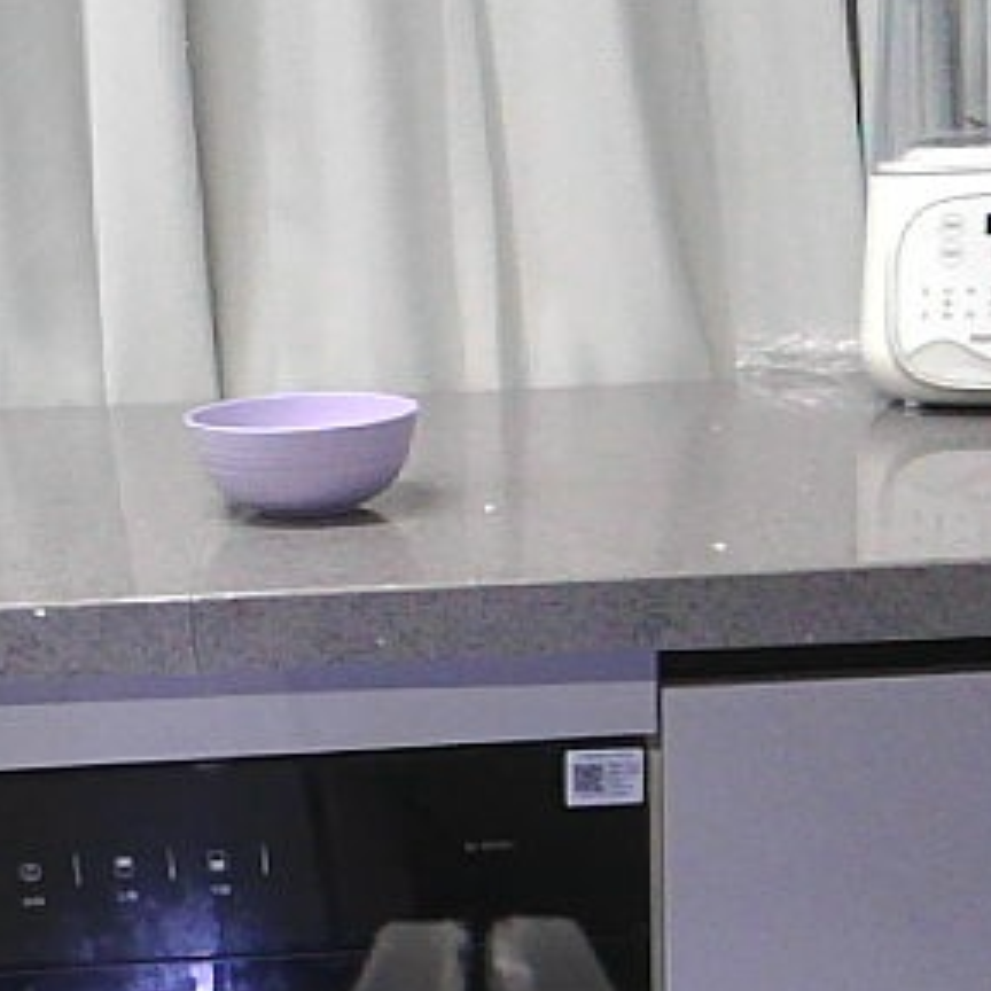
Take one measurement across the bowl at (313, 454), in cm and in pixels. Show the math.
Real size ≈ 11.1 cm
Edges: (201, 454), (404, 454)
Apparent size = 404 − 201 = 203 px
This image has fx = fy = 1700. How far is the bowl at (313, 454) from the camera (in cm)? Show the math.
Distance from the camera = focal length × real size ÷ apparent size = 1700 × 11.1 ÷ 203 = 93.0 cm
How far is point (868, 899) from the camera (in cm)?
88.1
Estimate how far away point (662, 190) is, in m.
1.38
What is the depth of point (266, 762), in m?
0.85
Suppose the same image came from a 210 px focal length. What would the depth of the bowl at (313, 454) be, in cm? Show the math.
Distance from the camera = focal length × real size ÷ apparent size = 210 × 11.1 ÷ 203 = 11.5 cm
